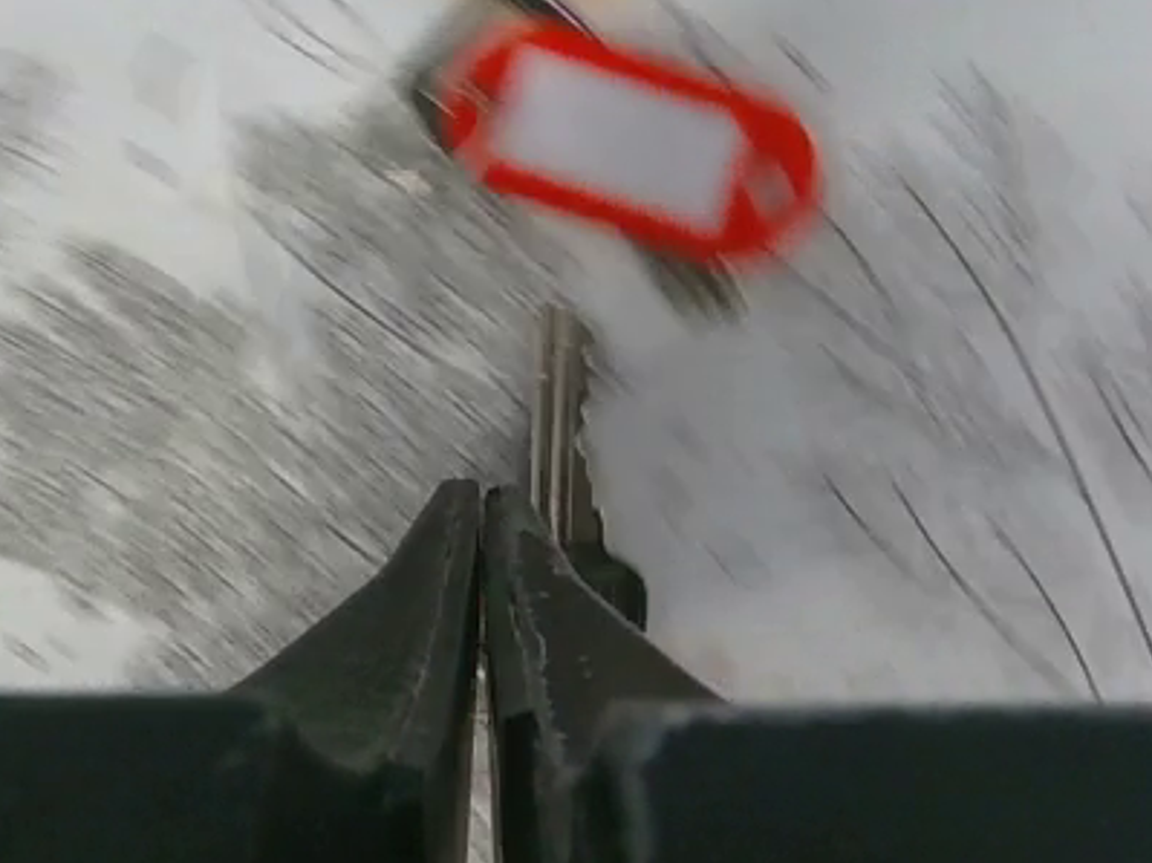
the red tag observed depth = 14.6 cm.
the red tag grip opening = 2.2 cm.
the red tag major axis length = 5.1 cm.
